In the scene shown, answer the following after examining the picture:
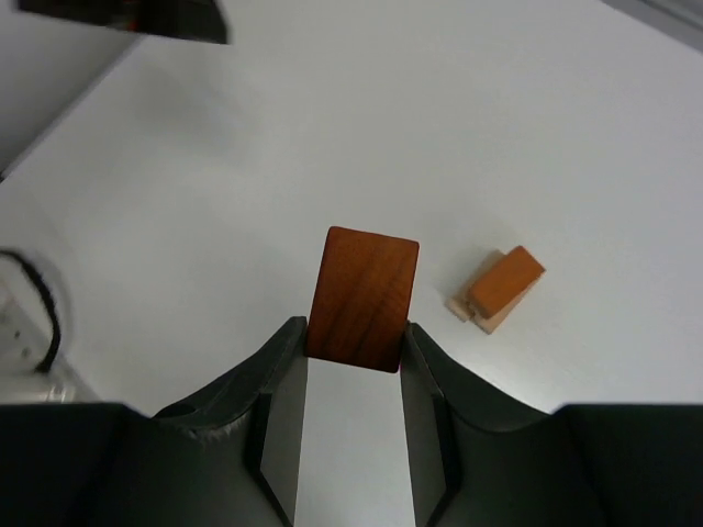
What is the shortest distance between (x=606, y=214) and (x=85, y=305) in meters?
0.564

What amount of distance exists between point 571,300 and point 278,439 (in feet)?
1.303

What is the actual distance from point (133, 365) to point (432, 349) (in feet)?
1.416

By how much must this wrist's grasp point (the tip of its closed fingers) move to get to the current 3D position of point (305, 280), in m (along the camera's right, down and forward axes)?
(-0.053, -0.009, 0.304)

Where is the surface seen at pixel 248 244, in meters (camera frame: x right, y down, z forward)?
(-0.120, -0.027, 0.470)

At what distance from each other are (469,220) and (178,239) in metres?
0.319

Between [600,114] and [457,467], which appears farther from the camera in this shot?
[600,114]

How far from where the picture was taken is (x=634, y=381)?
394 millimetres

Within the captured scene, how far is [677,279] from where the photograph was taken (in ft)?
1.355

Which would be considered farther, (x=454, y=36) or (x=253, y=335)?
(x=454, y=36)

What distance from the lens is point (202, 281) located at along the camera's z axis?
465mm

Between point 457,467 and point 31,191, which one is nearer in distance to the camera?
point 457,467

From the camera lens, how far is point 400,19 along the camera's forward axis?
0.525m

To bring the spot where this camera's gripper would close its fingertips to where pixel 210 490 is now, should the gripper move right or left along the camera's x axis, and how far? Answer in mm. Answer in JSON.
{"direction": "left", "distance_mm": 17}

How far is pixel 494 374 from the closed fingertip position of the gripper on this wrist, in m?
0.302

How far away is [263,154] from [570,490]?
50.2cm

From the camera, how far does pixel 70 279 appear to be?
0.483 meters

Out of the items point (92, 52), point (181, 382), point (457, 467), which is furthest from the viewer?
point (92, 52)

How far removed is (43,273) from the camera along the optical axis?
0.488 m

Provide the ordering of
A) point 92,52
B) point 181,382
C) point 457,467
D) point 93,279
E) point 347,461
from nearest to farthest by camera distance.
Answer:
1. point 457,467
2. point 347,461
3. point 181,382
4. point 93,279
5. point 92,52

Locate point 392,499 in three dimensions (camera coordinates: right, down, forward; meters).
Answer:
(0.030, 0.210, 0.391)

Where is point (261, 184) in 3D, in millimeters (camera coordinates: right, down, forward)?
(-110, -94, 487)

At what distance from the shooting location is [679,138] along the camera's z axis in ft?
1.471

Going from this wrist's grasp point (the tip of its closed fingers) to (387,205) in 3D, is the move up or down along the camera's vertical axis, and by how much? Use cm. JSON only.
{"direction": "up", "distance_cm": 8.9}

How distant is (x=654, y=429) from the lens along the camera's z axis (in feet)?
0.106

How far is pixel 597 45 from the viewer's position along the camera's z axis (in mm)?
487

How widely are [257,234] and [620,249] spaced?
0.374 meters
